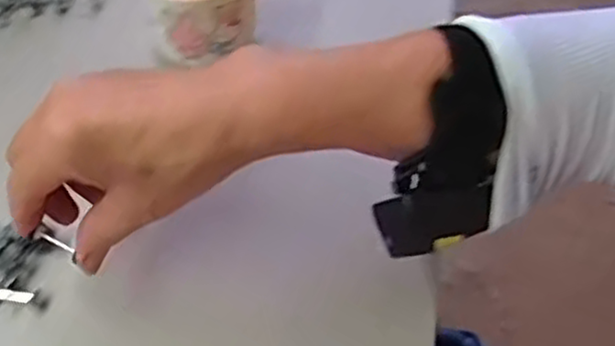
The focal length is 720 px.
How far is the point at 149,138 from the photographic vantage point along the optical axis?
0.30 metres

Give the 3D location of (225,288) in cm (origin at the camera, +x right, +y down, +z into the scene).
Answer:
(-4.4, 6.2, 38.5)

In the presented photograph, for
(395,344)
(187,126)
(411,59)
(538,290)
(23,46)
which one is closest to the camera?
(187,126)

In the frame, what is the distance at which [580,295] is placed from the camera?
1209mm

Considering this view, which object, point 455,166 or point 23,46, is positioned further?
point 23,46

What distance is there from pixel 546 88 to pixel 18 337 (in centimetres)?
28.2

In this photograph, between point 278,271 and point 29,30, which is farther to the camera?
point 29,30

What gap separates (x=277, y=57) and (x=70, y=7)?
247 millimetres

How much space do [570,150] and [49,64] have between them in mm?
341

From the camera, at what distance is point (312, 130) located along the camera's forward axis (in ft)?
1.04

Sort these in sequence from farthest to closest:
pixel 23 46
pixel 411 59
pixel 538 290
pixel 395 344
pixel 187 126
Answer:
1. pixel 538 290
2. pixel 23 46
3. pixel 395 344
4. pixel 411 59
5. pixel 187 126

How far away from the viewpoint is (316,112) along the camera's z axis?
317 mm

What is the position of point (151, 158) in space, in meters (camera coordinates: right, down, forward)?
(-0.066, -0.006, 0.299)

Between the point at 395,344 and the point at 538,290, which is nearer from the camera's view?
the point at 395,344

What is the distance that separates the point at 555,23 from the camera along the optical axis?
368 mm

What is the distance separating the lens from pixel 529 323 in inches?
47.94

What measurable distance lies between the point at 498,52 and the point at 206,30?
0.18m

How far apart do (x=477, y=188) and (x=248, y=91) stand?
123 mm

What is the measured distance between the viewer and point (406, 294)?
379 millimetres

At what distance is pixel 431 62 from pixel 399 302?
0.408ft

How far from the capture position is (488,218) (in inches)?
14.17

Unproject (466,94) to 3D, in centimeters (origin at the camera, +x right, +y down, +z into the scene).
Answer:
(7.0, -3.5, 33.4)

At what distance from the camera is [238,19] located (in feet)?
1.48
